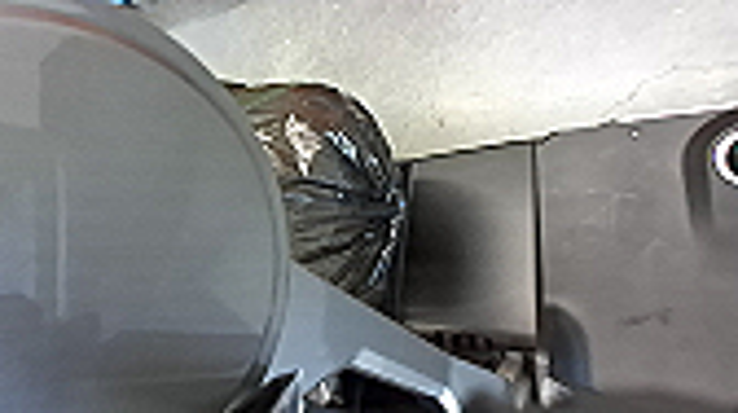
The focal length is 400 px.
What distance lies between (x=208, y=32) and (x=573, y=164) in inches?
50.90

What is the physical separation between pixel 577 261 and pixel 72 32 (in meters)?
0.42

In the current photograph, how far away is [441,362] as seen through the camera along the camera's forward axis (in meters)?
0.29

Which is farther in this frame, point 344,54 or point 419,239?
point 344,54

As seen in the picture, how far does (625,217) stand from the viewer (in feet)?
1.23

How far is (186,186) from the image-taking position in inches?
4.23

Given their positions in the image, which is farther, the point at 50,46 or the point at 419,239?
the point at 419,239

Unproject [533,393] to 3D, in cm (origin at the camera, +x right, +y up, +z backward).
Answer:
(14.7, -16.5, -35.0)

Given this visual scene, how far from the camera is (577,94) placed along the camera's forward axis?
657 millimetres

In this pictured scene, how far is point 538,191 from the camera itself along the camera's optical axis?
430mm

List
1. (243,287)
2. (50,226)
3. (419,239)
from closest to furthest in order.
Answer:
(50,226) → (243,287) → (419,239)

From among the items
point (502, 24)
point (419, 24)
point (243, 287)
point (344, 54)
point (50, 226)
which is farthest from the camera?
point (344, 54)

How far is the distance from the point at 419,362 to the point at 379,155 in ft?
0.75

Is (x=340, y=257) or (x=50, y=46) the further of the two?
(x=340, y=257)

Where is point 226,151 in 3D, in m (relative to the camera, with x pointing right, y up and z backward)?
(-0.042, 0.016, -0.118)

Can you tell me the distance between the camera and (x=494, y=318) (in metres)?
0.45

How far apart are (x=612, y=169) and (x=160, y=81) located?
16.17 inches

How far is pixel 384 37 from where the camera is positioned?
892 millimetres

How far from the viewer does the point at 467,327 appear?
0.46 m

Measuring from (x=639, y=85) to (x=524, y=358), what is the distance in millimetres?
482

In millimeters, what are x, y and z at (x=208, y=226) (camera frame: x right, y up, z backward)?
(-45, -5, -111)

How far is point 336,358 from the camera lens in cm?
19.5

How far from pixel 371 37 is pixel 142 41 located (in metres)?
0.88
